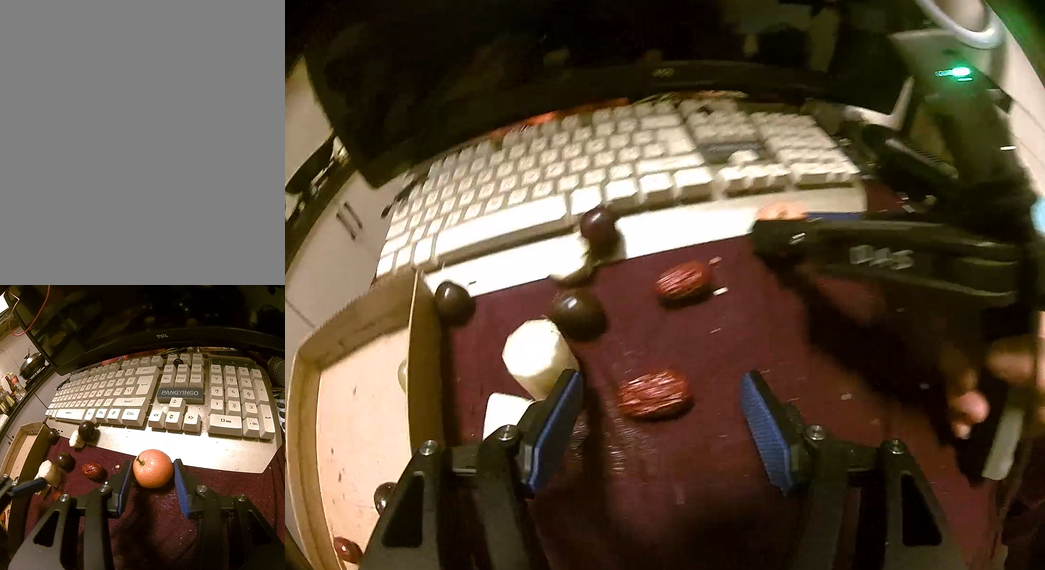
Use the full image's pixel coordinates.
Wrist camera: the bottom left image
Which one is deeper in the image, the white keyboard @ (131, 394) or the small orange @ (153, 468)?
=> It would be the white keyboard.
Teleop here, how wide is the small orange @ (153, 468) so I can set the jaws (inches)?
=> Best guess: 1.3 in.
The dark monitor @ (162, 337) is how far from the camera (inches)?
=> Looks like 7.0 in.
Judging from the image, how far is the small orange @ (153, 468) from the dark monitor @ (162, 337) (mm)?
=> They're about 194 mm apart.
